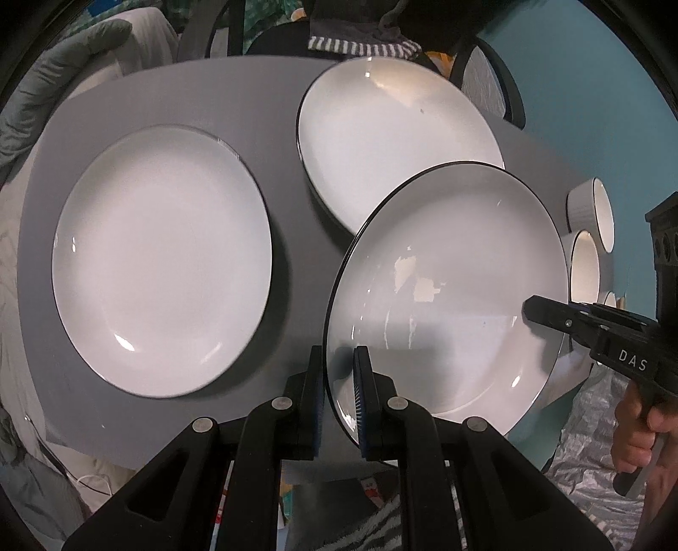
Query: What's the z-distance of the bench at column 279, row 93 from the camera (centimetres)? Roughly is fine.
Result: 16 cm.
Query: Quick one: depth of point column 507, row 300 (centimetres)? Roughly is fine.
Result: 16 cm.
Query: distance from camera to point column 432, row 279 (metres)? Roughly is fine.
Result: 0.14 m.
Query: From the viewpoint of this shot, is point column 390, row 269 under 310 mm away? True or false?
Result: True.
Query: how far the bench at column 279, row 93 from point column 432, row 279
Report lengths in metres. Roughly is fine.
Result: 0.18 m.
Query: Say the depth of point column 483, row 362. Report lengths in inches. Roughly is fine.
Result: 6 in.
